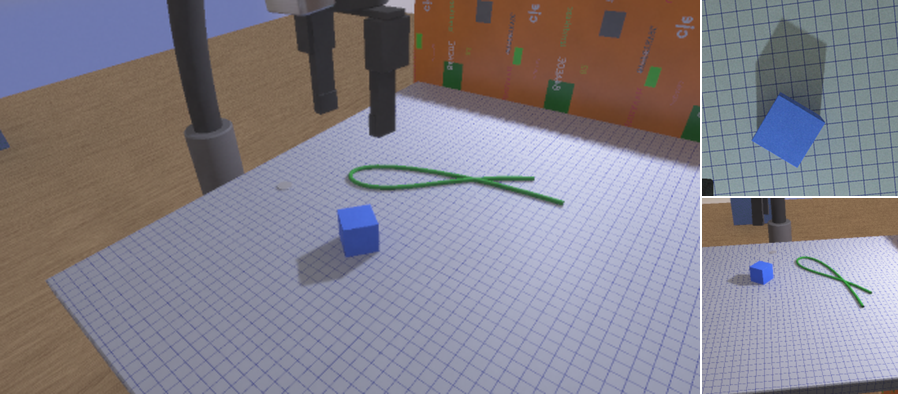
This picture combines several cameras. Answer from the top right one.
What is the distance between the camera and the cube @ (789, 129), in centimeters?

The cube @ (789, 129) sits about 23.9 centimeters away.

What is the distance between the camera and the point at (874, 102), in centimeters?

The point at (874, 102) sits about 28.2 centimeters away.

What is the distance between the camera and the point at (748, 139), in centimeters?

The point at (748, 139) sits about 28.1 centimeters away.

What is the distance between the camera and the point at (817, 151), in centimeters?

The point at (817, 151) sits about 28.4 centimeters away.

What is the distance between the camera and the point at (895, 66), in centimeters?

The point at (895, 66) sits about 28.1 centimeters away.

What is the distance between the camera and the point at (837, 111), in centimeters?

The point at (837, 111) sits about 28.2 centimeters away.

